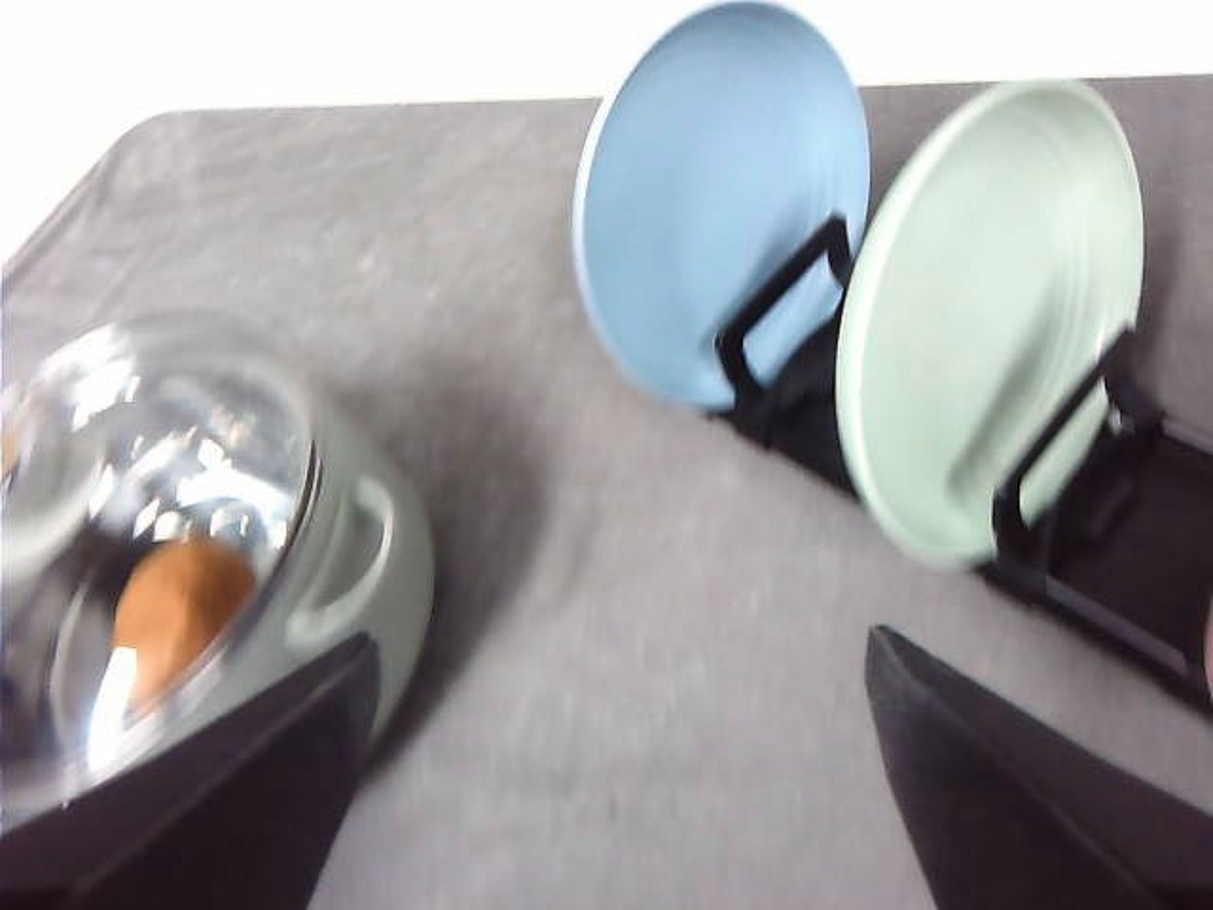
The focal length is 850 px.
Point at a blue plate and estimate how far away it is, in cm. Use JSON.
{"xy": [730, 143], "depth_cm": 45.4}
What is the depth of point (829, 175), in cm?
48.9
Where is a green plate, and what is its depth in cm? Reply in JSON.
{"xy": [995, 279], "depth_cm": 38.6}
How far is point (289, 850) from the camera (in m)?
0.097
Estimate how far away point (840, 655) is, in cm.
41.6
